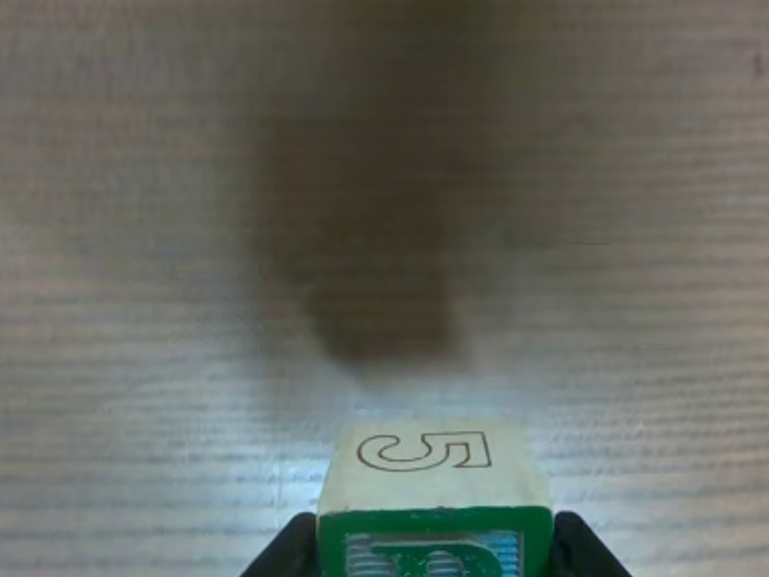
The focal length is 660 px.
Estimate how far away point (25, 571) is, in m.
0.153
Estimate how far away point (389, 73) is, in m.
0.147
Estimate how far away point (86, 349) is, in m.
0.148
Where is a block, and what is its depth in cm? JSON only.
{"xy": [434, 533], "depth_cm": 8.3}
